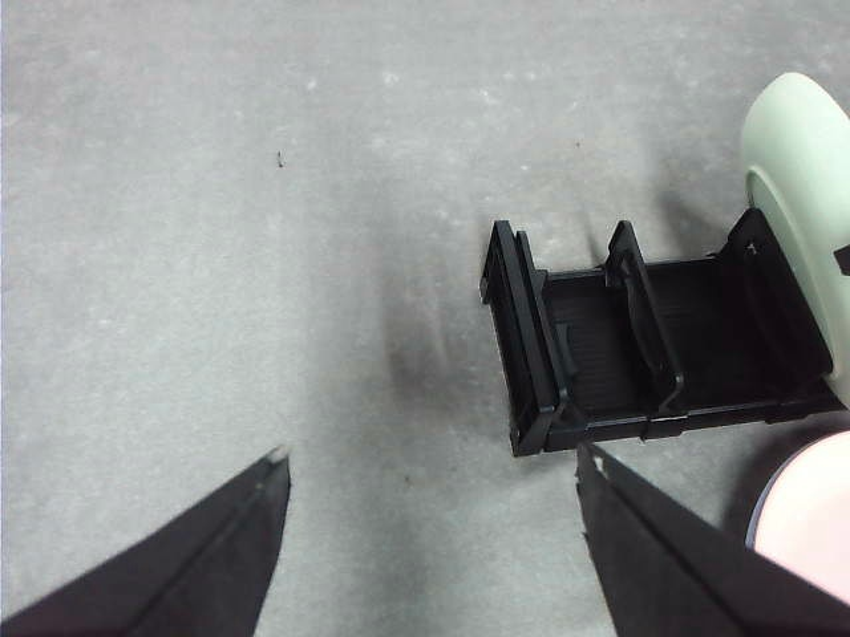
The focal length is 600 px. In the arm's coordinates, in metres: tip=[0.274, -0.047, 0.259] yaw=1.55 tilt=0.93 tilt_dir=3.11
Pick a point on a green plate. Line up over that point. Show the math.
Green plate: at (797, 174)
Going straight down, the gripper lands at: (430, 615)
Offset right in the picture ≈ 0.164 m
Offset up in the picture ≈ 0.160 m
Picture right, in the arm's axes = (cos(yaw), sin(yaw)) = (cos(1.55), sin(1.55)) = (0.021, 1.000)
Picture up, in the arm's axes = (-sin(yaw), cos(yaw)) = (-1.000, 0.021)
Move = offset right × picture right + offset up × picture up = 0.164 × (0.021, 1.000) + 0.160 × (-1.000, 0.021) = (-0.157, 0.167) m
Target = tip + move = (0.274, -0.047) + (-0.157, 0.167) = (0.117, 0.120) m
Distance to move = √((-0.157)² + 0.167²) = 0.229 m
Lined up already (within 0.02 m)? 0.229 ≥ 0.02, so no
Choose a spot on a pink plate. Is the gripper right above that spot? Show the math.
Pink plate: at (810, 519)
Going straight down, the gripper lands at: (430, 615)
Offset right in the picture ≈ 0.218 m
Offset up in the picture ≈ 0.049 m
Picture right, in the arm's axes = (cos(yaw), sin(yaw)) = (cos(1.55), sin(1.55)) = (0.021, 1.000)
Picture up, in the arm's axes = (-sin(yaw), cos(yaw)) = (-1.000, 0.021)
Move = offset right × picture right + offset up × picture up = 0.218 × (0.021, 1.000) + 0.049 × (-1.000, 0.021) = (-0.044, 0.219) m
Target = tip + move = (0.274, -0.047) + (-0.044, 0.219) = (0.230, 0.172) m
Distance to move = √((-0.044)² + 0.219²) = 0.223 m
Lined up (within 0.02 m)? 0.223 ≥ 0.02, so no
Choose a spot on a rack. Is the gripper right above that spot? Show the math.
Rack: at (598, 345)
Going straight down, the gripper lands at: (430, 615)
Offset right in the picture ≈ 0.110 m
Offset up in the picture ≈ 0.159 m
Picture right, in the arm's axes = (cos(yaw), sin(yaw)) = (cos(1.55), sin(1.55)) = (0.021, 1.000)
Picture up, in the arm's axes = (-sin(yaw), cos(yaw)) = (-1.000, 0.021)
Move = offset right × picture right + offset up × picture up = 0.110 × (0.021, 1.000) + 0.159 × (-1.000, 0.021) = (-0.157, 0.113) m
Target = tip + move = (0.274, -0.047) + (-0.157, 0.113) = (0.117, 0.066) m
Distance to move = √((-0.157)² + 0.113²) = 0.193 m
Lined up (within 0.02 m)? 0.193 ≥ 0.02, so no
